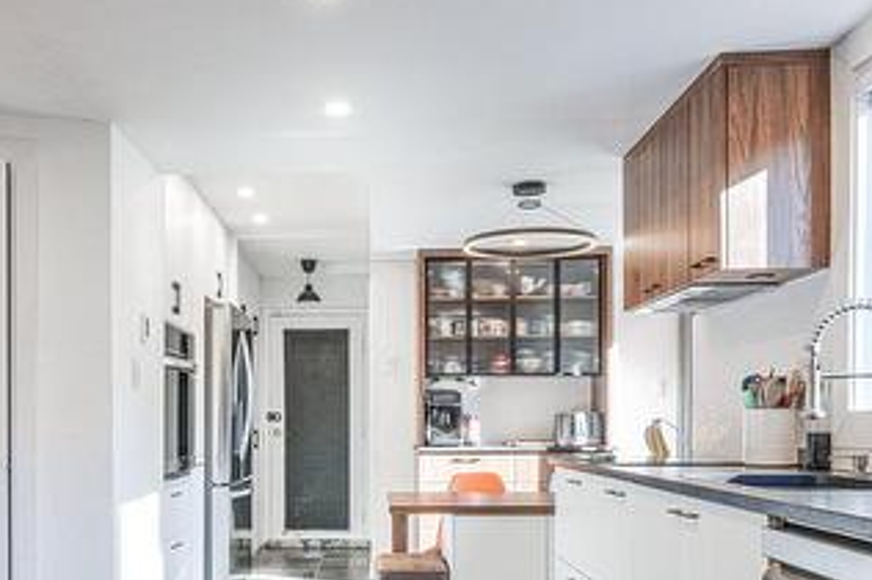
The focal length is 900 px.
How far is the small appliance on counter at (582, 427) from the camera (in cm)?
650.4
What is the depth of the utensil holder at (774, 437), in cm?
299.0
